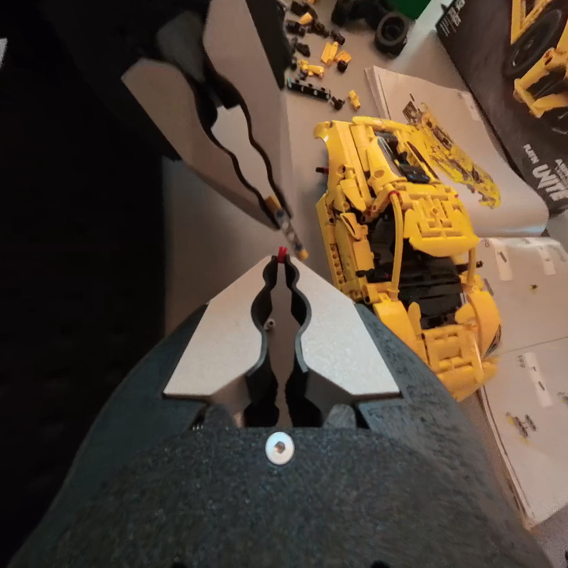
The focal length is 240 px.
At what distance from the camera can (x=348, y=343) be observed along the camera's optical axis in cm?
7.9

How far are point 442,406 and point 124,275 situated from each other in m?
0.174

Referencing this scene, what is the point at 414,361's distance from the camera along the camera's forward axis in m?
0.072

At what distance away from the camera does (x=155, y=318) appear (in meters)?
0.157

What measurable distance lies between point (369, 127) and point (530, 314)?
10.60 inches

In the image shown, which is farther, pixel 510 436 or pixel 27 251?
pixel 510 436

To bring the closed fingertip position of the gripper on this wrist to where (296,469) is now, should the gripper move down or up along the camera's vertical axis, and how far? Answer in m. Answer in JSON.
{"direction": "down", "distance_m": 0.051}

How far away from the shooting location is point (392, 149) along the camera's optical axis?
228 millimetres

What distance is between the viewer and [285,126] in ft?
0.413

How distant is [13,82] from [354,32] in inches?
16.35

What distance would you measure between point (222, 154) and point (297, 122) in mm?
184

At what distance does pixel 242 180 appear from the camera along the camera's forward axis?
135 millimetres

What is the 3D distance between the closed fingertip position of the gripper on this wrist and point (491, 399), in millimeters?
246

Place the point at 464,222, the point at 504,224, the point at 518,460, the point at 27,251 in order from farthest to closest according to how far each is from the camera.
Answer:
the point at 504,224, the point at 518,460, the point at 464,222, the point at 27,251

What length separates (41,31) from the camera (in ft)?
0.583

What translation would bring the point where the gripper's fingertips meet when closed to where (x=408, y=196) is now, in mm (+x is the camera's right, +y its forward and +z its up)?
(96, 30, 52)

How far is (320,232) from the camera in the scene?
0.758ft

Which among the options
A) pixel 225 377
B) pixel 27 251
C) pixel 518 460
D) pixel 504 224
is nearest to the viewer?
pixel 225 377

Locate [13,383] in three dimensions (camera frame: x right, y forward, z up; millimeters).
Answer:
(-134, 118, -49)

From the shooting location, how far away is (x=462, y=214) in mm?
194

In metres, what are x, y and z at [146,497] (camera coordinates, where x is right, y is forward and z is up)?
(-0.025, 0.043, -0.038)

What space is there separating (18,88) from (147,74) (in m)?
0.131

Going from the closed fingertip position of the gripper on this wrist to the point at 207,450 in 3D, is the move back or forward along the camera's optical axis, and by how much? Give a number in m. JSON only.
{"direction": "back", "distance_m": 0.103}

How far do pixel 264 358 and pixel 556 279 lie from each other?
388 millimetres

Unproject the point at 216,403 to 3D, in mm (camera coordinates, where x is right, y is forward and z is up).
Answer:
(-18, 63, -32)

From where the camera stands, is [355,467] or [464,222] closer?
[355,467]

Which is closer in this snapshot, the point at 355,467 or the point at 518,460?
the point at 355,467
